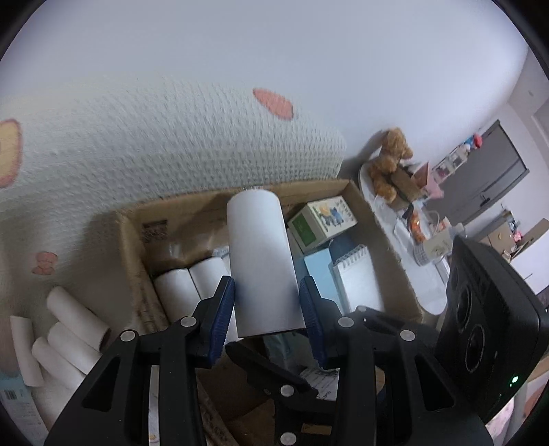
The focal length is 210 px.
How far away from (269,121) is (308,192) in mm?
98

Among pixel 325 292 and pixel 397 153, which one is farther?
pixel 397 153

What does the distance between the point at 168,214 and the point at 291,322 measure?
0.12m

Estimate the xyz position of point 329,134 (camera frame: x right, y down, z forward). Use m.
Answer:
(0.075, -0.120, 0.239)

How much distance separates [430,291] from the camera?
1.850 feet

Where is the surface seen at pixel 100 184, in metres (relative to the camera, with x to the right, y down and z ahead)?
(-0.132, -0.036, 0.123)

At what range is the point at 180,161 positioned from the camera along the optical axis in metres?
0.15

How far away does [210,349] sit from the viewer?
0.222 ft

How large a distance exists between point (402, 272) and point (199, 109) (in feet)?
1.03

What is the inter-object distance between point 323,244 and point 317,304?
0.18 metres

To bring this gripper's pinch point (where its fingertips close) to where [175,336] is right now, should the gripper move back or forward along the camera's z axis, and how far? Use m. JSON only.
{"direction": "back", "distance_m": 0.064}

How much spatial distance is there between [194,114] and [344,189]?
23.3 centimetres

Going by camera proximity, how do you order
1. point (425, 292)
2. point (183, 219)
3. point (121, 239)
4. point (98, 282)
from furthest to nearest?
point (425, 292)
point (98, 282)
point (183, 219)
point (121, 239)

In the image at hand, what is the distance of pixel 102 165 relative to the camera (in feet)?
0.37

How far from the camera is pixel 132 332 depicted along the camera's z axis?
0.07 meters

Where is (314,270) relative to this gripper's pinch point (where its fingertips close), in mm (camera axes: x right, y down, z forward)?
(51, 12, 104)

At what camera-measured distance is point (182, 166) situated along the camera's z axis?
0.521 feet

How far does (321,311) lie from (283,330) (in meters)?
0.04

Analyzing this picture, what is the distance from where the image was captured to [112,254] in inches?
7.98

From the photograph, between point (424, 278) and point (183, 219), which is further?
point (424, 278)

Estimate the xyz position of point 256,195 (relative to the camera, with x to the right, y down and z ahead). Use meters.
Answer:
(-0.009, -0.024, 0.145)

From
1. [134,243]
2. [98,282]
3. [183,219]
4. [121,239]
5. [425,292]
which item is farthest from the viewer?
[425,292]

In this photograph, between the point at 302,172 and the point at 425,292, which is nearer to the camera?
the point at 302,172

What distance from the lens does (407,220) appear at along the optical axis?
65.0 cm

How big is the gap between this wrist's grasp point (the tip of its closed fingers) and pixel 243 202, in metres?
0.06

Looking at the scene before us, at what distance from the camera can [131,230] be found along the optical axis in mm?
130

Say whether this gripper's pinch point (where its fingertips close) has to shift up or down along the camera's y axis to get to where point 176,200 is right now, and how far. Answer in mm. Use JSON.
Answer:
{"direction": "up", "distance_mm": 56}
